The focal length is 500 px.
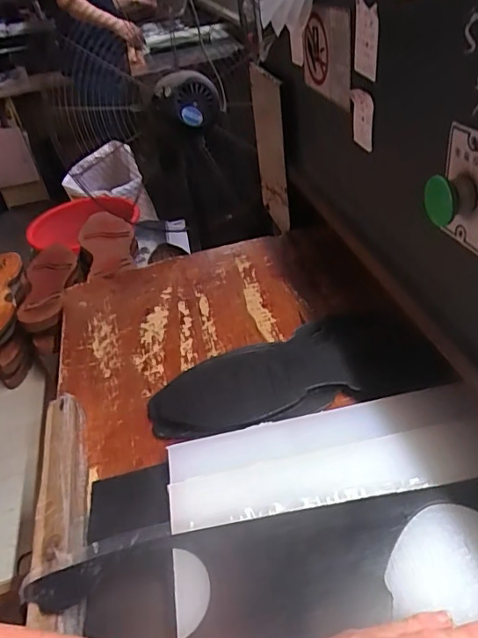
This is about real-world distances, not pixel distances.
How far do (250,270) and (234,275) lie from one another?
0.096 feet

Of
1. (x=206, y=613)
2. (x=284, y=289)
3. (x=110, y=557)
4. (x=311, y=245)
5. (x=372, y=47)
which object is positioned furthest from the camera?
(x=311, y=245)

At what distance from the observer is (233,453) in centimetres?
47.5

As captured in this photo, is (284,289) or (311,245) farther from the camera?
(311,245)

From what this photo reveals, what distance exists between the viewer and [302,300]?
70.3 centimetres

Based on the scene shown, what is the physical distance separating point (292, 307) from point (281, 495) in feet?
1.029

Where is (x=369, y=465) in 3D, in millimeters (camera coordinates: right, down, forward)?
(113, 127, 436)

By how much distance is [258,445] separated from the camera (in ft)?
1.575

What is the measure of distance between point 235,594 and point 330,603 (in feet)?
0.229

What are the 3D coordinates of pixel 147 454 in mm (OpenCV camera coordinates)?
(-98, 144, 535)

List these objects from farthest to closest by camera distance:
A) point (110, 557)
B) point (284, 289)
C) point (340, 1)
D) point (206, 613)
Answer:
point (284, 289) → point (340, 1) → point (110, 557) → point (206, 613)

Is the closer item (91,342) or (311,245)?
(91,342)

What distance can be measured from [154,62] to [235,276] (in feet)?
6.400

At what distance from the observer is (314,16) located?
59.1 cm

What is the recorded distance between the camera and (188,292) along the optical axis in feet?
2.469

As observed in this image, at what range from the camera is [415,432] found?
0.461m

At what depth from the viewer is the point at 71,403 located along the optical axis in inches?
22.93

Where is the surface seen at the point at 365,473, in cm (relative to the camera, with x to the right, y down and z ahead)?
(10.8, 13.1, 42.9)

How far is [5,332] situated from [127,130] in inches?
34.98

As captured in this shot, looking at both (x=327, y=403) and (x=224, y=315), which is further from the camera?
(x=224, y=315)

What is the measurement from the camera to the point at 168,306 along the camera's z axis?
73.7 cm

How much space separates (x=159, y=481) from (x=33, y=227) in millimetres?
1686

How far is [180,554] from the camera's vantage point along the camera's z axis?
0.402 m
